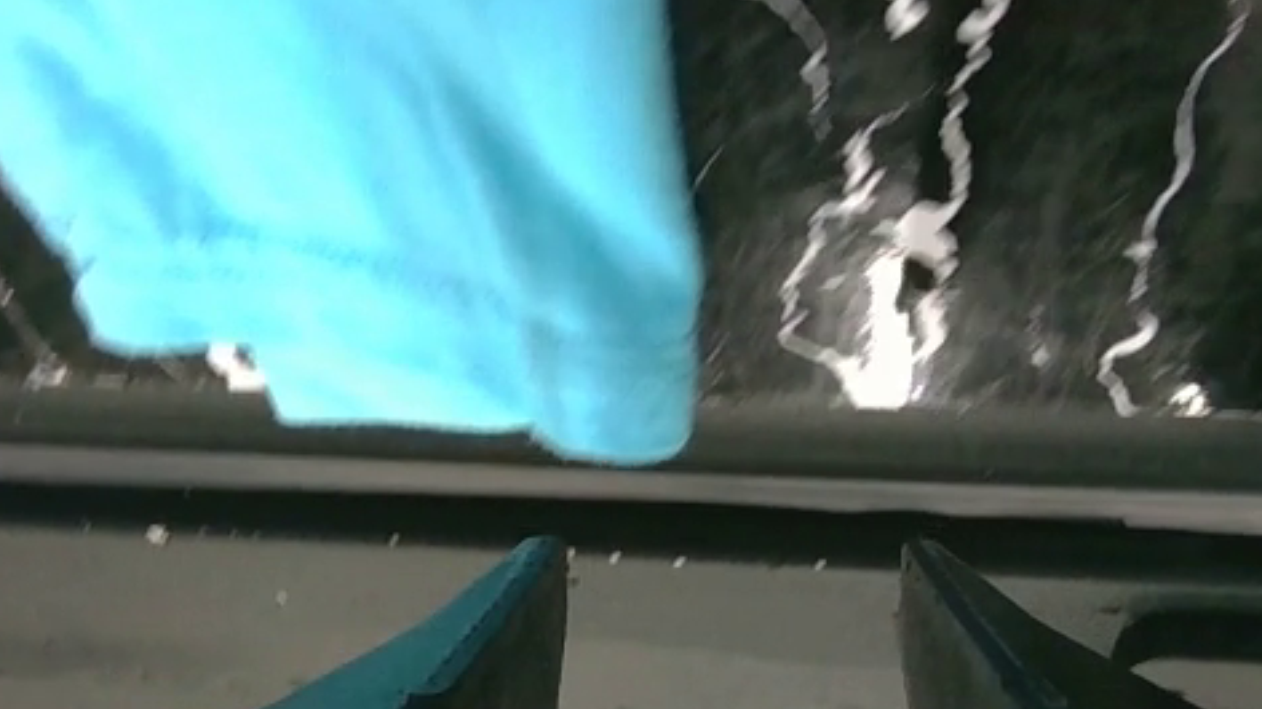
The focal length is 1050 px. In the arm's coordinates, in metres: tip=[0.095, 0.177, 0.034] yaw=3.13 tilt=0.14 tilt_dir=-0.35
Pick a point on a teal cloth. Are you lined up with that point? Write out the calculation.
Teal cloth: pixel (298, 44)
Where the gripper would land: (753, 413)
Gap right in the picture ≈ -0.053 m
Gap up in the picture ≈ 0.065 m
Picture right, in the arm's axes = (cos(yaw), sin(yaw)) = (cos(3.13), sin(3.13)) = (-1.000, 0.012)
Picture up, in the arm's axes = (-sin(yaw), cos(yaw)) = (-0.012, -1.000)
Move = gap right * picture right + gap up * picture up = -0.053 * (-1.000, 0.012) + 0.065 * (-0.012, -1.000) = (0.052, -0.066) m
New position = tip + move = (0.095, 0.177) + (0.052, -0.066) = (0.147, 0.111) m
Length of the move = sqrt(0.052^2 + (-0.066)^2) = 0.084 m
Lined up (within 0.02 m)? 0.084 >= 0.02, so no
